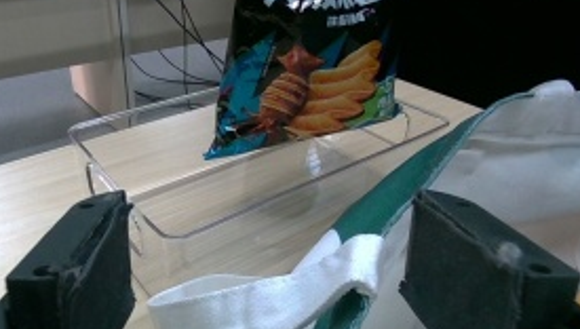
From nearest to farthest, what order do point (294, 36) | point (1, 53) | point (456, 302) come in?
point (456, 302) → point (294, 36) → point (1, 53)

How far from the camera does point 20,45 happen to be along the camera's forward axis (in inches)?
50.86

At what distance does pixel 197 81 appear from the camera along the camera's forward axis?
2.05 metres

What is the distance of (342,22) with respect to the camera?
29.0 centimetres

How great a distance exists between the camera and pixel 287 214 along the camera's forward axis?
38.0 centimetres

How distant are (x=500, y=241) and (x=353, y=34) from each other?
23.4 cm

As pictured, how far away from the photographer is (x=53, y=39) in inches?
53.64

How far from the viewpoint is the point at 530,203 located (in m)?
0.30

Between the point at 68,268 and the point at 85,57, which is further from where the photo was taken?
the point at 85,57

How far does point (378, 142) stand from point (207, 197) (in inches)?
8.03

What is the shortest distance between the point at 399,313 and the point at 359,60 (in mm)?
158

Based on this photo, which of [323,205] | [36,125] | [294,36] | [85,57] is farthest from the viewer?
[36,125]

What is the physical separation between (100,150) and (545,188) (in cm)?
37.3

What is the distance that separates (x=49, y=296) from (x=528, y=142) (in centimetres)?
28.4

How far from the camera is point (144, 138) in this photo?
0.47 m

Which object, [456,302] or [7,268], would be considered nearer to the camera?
[456,302]

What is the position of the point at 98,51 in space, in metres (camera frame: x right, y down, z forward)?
(-0.646, -0.380, 1.495)

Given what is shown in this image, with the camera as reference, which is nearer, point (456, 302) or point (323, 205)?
point (456, 302)

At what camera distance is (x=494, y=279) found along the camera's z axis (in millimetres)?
77

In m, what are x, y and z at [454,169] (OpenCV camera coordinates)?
(0.094, 0.004, 0.278)

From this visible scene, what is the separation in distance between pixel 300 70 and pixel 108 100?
5.377 feet

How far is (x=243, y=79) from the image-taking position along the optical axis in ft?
0.93

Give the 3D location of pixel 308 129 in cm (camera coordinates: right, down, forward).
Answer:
(1.2, -2.3, 30.8)
